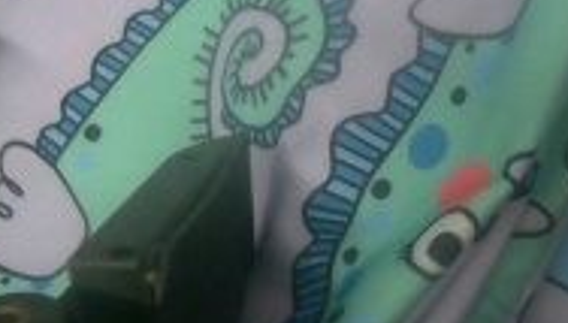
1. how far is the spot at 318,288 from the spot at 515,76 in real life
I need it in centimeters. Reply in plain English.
Best guess: 3.7 cm.
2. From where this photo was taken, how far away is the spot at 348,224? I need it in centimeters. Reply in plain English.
Around 8.6 cm.
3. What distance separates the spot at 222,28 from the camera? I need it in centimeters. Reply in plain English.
Looks like 11.2 cm.
